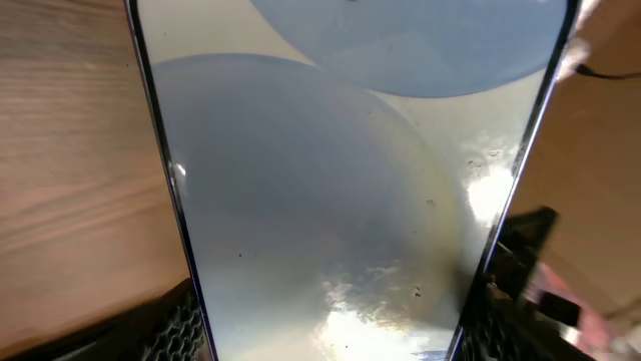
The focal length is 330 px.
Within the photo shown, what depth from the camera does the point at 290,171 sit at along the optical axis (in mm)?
75

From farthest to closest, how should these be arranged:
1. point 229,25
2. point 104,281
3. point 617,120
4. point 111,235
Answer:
point 617,120
point 104,281
point 111,235
point 229,25

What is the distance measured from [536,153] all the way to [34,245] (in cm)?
94.7

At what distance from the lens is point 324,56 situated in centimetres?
6.4

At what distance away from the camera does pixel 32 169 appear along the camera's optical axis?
17.8 centimetres

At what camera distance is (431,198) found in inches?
3.10

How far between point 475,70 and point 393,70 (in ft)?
0.055

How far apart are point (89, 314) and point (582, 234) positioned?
3.212 feet

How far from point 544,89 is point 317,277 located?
70 millimetres

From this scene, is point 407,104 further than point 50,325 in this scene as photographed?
No

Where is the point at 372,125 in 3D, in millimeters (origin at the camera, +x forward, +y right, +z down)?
(70, 11, -12)

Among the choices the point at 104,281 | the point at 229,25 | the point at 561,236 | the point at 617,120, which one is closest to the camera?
the point at 229,25

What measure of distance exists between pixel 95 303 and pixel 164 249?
0.271 ft

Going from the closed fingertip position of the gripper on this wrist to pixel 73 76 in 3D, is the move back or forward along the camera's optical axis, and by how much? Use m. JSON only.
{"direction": "forward", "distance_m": 0.062}

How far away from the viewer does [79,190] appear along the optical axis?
204 millimetres

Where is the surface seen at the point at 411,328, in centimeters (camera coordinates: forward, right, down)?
(9.9, 2.7, 4.5)

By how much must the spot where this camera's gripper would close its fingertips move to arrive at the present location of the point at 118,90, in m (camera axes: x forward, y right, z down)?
(0.079, -0.108, -0.082)

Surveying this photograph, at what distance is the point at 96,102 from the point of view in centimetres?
17.2

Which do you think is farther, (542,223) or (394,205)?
(542,223)

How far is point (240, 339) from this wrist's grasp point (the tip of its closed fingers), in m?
0.029

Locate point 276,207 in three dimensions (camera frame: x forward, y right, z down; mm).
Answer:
(79, -11, 6)

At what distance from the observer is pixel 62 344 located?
0.312m

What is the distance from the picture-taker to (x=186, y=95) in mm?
67

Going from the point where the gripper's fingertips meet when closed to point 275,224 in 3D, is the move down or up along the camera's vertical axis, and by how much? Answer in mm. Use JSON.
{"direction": "up", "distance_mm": 23}

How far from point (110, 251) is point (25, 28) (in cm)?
18.1

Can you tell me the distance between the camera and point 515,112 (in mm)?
70

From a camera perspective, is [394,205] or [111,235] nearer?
[394,205]
